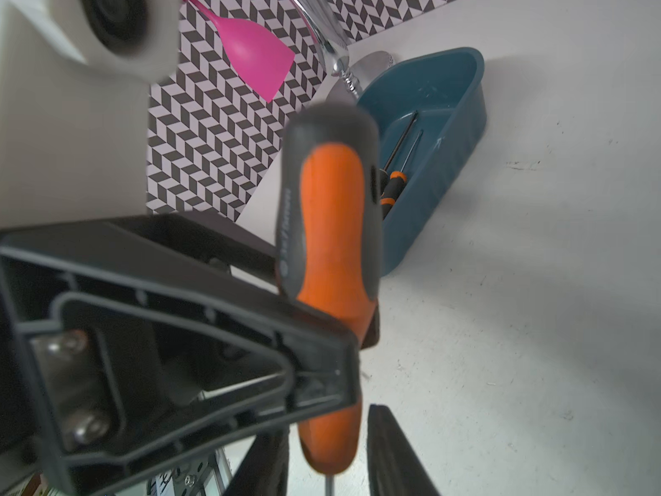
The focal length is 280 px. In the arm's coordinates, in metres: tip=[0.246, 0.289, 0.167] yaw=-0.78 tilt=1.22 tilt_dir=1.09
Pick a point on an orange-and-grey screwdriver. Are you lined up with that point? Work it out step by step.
Orange-and-grey screwdriver: at (329, 214)
Going straight down, the gripper lands at: (322, 417)
Offset right in the image: about 0.040 m
Offset up in the image: about 0.025 m
Image right, in the arm's axes = (cos(yaw), sin(yaw)) = (cos(-0.78), sin(-0.78)) = (0.711, -0.703)
Image up, in the arm's axes = (-sin(yaw), cos(yaw)) = (0.703, 0.711)
Move = offset right * image right + offset up * image up = 0.040 * (0.711, -0.703) + 0.025 * (0.703, 0.711) = (0.046, -0.010) m
Goal = tip + move = (0.246, 0.289) + (0.046, -0.010) = (0.292, 0.279) m
Length of the move = sqrt(0.046^2 + (-0.010)^2) = 0.047 m
Lined up (within 0.02 m)? 0.047 >= 0.02, so no
